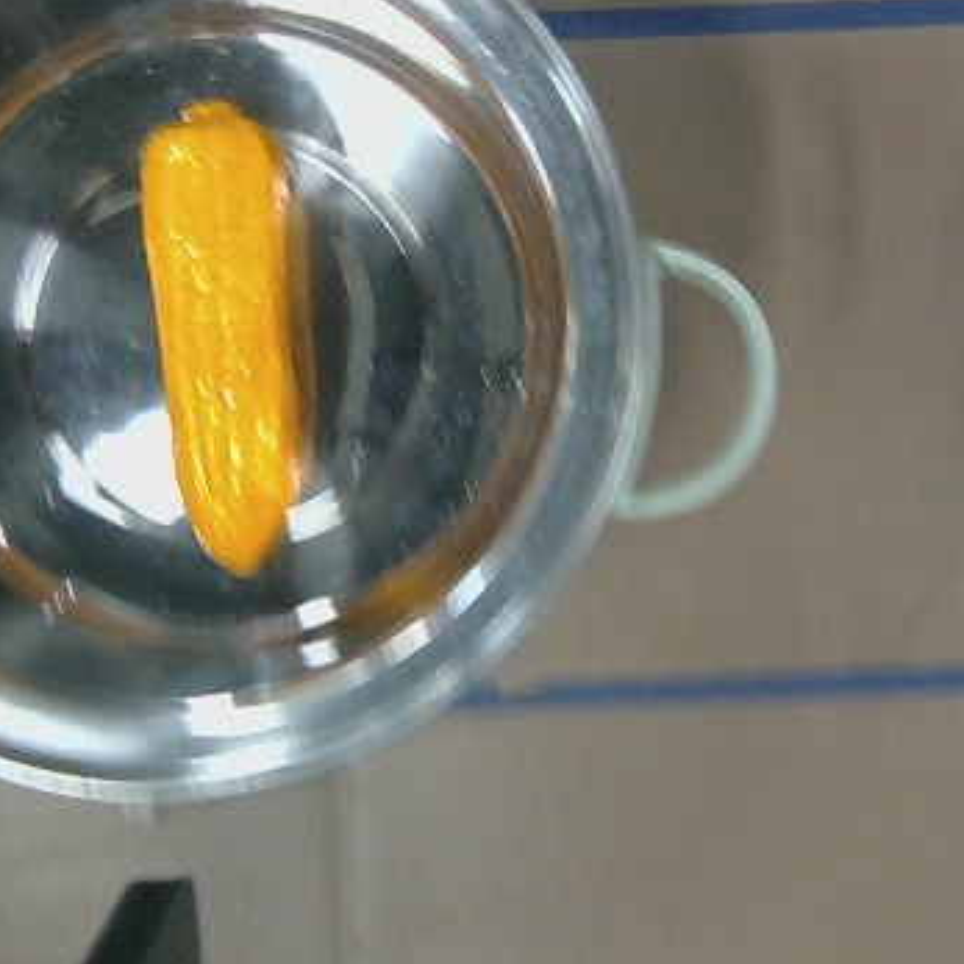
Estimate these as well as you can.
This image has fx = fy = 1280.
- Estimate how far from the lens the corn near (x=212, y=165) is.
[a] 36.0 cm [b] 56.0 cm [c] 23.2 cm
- [a] 36.0 cm
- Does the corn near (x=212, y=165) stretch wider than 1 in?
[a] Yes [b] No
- [a] Yes
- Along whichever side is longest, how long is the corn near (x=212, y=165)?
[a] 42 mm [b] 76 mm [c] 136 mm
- [c] 136 mm
